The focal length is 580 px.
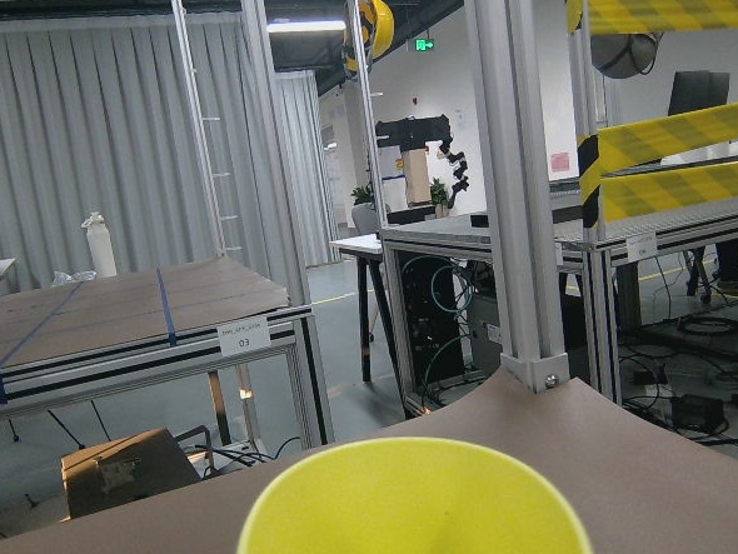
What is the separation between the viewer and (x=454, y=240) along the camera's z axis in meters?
1.669

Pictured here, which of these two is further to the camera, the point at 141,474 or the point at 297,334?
the point at 141,474

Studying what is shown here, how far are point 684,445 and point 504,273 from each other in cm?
14.0

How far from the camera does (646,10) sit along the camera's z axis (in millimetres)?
1188

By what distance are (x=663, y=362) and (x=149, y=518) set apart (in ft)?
7.675

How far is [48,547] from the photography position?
11.44 inches

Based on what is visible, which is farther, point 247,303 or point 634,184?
point 634,184

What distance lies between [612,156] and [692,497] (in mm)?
1059

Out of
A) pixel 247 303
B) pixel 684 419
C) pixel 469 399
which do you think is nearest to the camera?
pixel 469 399

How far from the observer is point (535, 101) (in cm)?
34.5

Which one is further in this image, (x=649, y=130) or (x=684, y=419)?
(x=684, y=419)

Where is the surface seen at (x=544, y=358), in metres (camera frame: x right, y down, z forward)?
(0.113, 0.053, 0.376)

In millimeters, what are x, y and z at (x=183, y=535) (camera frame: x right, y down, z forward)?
(-91, 127, 284)

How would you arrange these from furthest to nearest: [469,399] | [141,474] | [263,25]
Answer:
[141,474] > [263,25] > [469,399]

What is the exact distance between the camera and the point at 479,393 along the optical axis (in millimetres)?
387

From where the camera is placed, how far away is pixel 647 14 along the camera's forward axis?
3.906ft

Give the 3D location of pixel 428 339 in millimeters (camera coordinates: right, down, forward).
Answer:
(242, 255, 2373)

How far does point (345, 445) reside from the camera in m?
0.210

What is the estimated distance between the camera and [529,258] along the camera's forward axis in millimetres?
366

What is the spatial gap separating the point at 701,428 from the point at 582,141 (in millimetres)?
1068

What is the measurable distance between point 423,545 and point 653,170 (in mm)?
1238

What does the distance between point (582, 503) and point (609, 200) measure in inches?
41.45

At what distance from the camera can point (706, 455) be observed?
285 mm
